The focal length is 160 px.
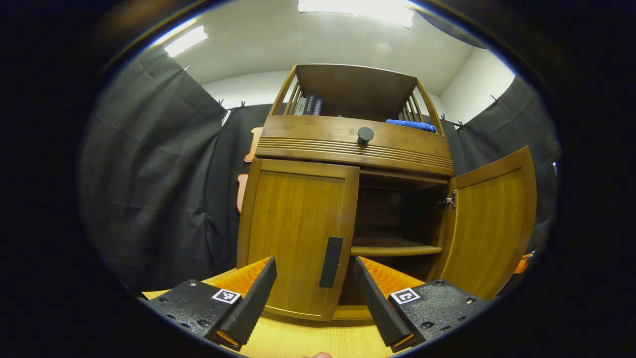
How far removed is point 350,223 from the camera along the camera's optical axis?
0.306 meters

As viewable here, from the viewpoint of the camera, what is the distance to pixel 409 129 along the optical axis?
0.350 metres

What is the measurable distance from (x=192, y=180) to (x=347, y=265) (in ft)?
3.243

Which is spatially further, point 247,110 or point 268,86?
point 268,86

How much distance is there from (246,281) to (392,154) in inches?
14.67

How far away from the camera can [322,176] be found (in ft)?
1.092

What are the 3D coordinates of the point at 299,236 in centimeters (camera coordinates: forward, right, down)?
(30.8, -3.5, 12.6)

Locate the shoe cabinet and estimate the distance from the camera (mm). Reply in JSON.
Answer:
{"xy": [348, 199], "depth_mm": 318}

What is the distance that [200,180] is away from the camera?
82.6cm

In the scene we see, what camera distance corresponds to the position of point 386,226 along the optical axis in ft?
2.048

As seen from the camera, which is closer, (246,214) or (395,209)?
(246,214)

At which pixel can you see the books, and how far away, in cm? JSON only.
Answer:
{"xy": [308, 105], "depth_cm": 58.2}

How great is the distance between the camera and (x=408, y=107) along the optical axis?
64.9cm

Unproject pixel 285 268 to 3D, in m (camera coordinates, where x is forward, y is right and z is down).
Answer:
(0.293, -0.068, 0.212)

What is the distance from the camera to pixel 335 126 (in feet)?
1.190

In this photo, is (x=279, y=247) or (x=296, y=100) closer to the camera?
(x=279, y=247)

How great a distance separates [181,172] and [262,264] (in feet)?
3.060

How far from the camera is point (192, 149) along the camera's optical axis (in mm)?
761

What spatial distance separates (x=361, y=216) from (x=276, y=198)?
426 millimetres

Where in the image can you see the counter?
(308, 340)

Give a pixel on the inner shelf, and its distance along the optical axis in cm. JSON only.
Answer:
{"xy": [392, 247], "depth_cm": 36.7}
